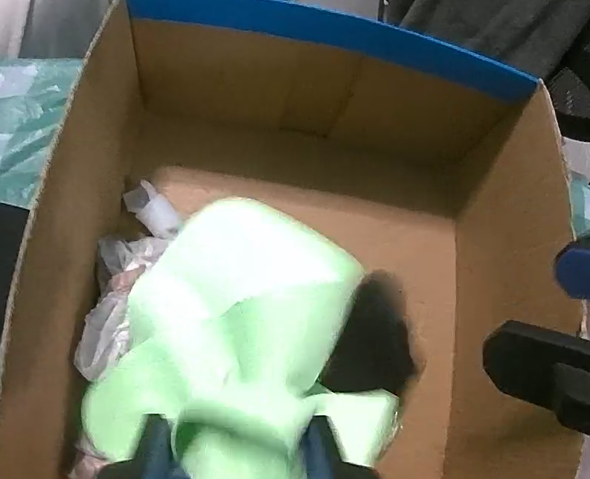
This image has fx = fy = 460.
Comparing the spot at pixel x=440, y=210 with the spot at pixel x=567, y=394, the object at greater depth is the spot at pixel x=440, y=210.
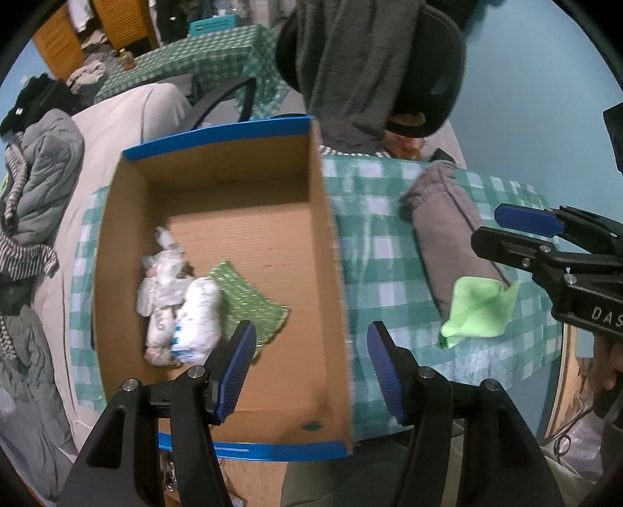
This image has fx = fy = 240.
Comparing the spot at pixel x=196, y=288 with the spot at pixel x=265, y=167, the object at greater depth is the spot at pixel x=265, y=167.
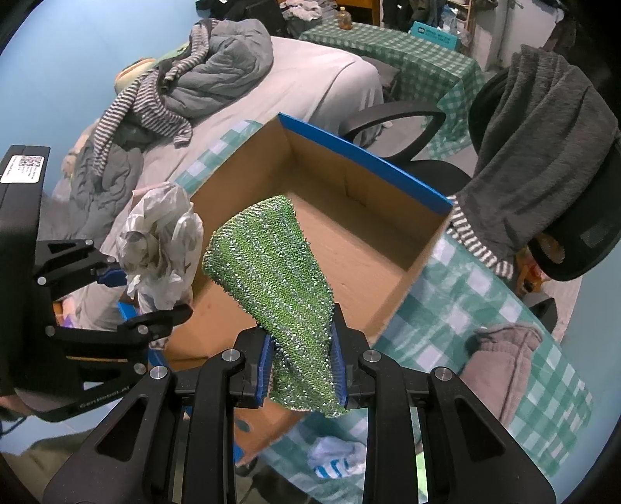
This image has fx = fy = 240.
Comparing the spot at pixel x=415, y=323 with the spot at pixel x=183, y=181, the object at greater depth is the spot at pixel x=183, y=181.
